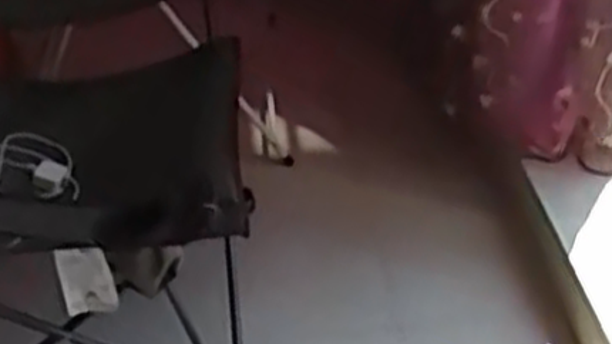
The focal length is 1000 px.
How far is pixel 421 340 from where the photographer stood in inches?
67.68

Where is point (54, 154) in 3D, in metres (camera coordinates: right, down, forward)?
(-0.423, -0.030, 1.687)

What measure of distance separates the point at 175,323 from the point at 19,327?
0.23 m

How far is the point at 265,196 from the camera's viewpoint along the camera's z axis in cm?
209.7

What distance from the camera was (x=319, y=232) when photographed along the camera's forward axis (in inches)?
78.28

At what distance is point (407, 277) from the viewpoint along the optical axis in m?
1.86

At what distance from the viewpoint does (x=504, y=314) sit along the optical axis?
1.74m

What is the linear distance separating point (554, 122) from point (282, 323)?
0.62 meters

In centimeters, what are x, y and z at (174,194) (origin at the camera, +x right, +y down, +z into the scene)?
(-16.4, 2.7, 125.0)

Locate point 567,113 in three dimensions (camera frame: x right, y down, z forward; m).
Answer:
(0.479, -0.109, 1.849)

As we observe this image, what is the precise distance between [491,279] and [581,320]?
22.6 cm

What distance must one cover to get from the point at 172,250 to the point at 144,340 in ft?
0.94

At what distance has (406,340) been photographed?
172.3 cm

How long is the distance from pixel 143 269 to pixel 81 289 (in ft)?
0.80

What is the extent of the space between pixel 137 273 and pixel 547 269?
2.483ft

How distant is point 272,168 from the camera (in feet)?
6.93

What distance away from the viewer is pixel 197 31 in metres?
1.92

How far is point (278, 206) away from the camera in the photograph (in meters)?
2.08
